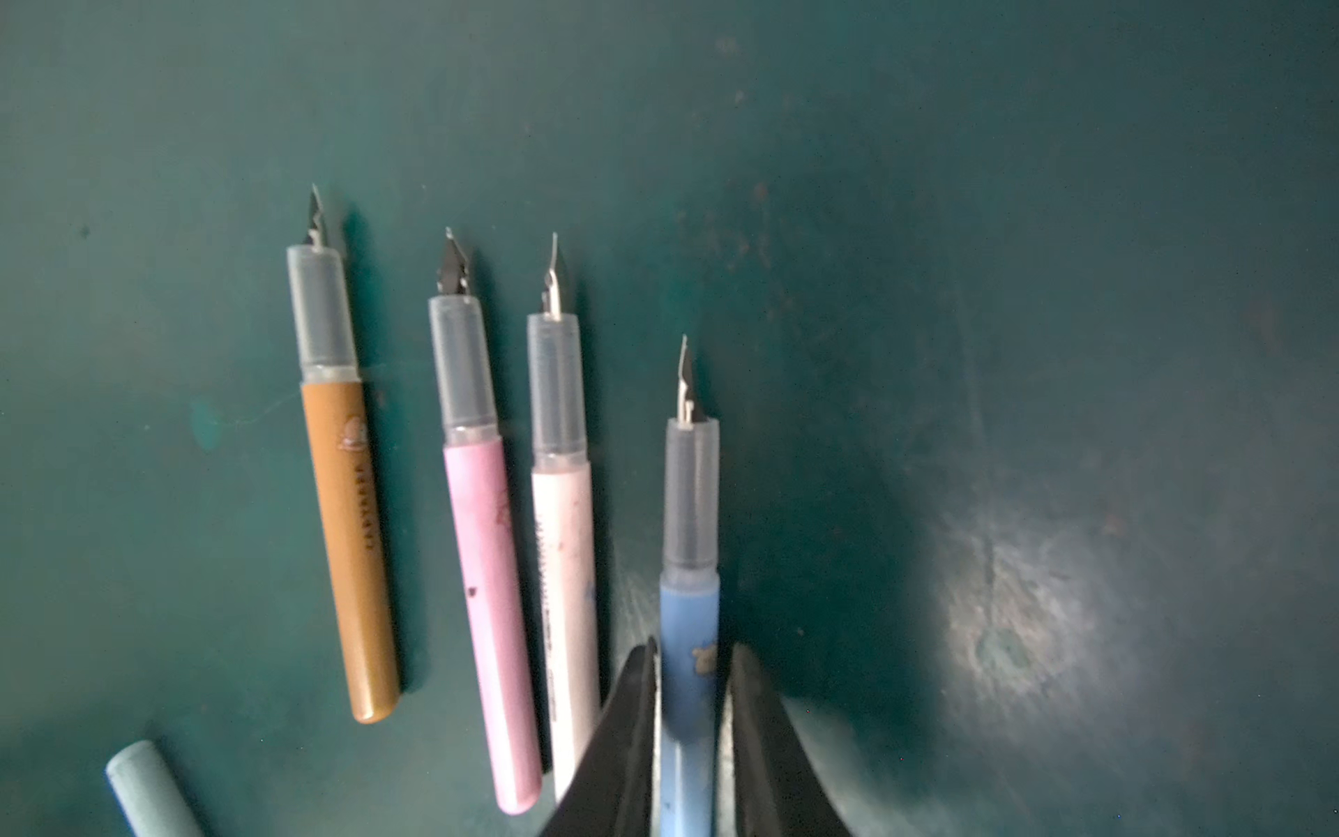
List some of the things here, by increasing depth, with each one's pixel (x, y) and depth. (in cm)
pink fountain pen: [475, 466], 10.4 cm
orange fountain pen: [332, 388], 11.3 cm

